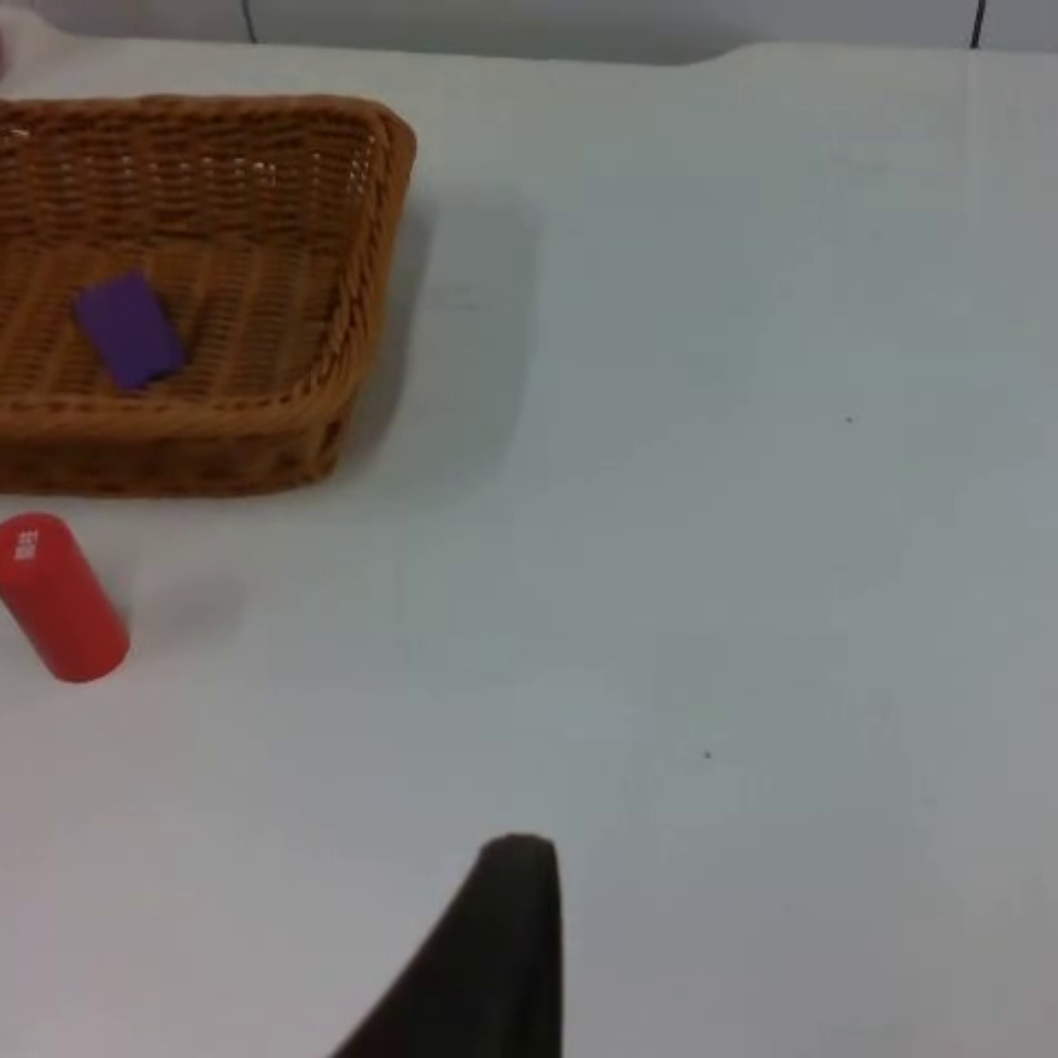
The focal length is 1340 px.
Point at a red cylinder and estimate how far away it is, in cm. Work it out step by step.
Pixel: (34, 563)
Opposite edges: (8, 521), (101, 676)
Span in pixels = √((101 - 8)² + (676 - 521)²) = 181 px
True span ≈ 6.3 cm
Distance from the camera = focal length × true span / span in pixels = 1340 × 6.3 / 181 = 46.6 cm
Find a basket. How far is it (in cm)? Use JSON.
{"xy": [254, 208], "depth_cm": 60.7}
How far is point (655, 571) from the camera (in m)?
0.49
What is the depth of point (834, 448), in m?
0.53
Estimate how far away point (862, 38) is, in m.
0.73
